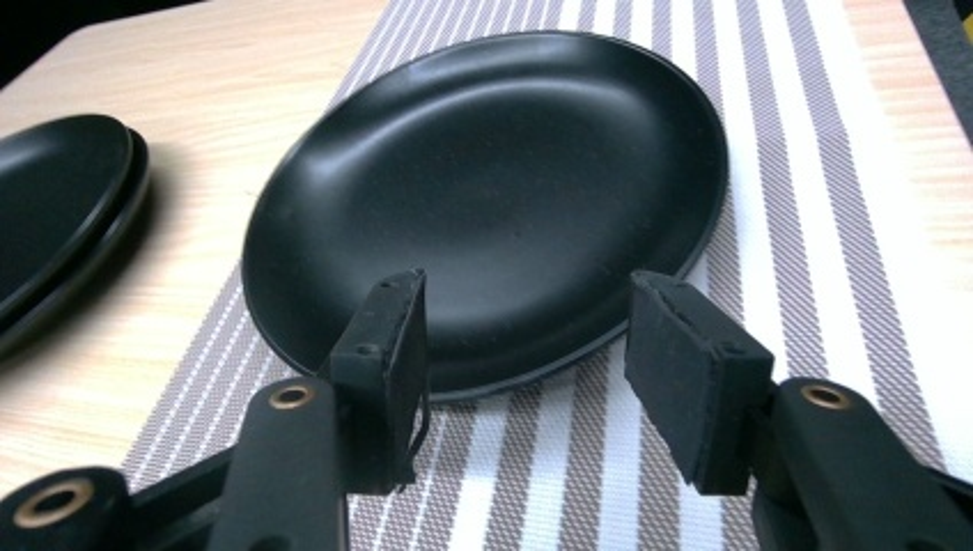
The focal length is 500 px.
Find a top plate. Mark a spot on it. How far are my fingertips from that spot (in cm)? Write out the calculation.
Where the fingertips would meet: pixel (524, 313), depth ≈ 11.2 cm
Top plate: pixel (515, 168), depth ≈ 24.8 cm
Forward = object depth − fingertip depth = 24.8 − 11.2 = 13.6 cm
Right of the fingertips ≈ 0.6 cm
Down from the fingertips ≈ -6.2 cm
Distance = √(forward² + right² + down²) = √(13.6² + 0.6² + (-6.2)²) = 15.0 cm
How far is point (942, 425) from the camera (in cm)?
14.4
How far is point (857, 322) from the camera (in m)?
0.17
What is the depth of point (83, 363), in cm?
25.4
